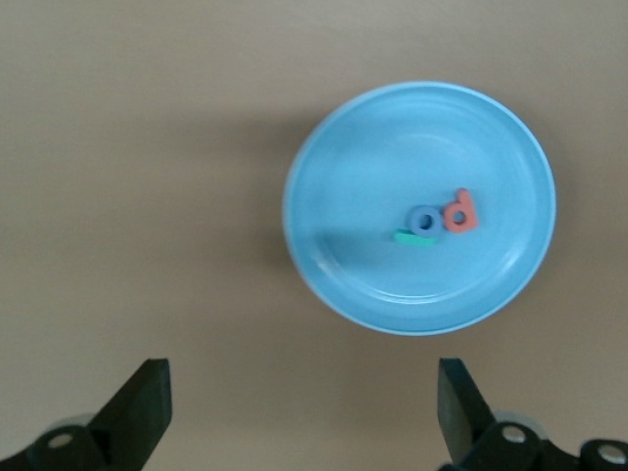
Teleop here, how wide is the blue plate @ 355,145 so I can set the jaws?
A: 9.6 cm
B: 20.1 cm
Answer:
B
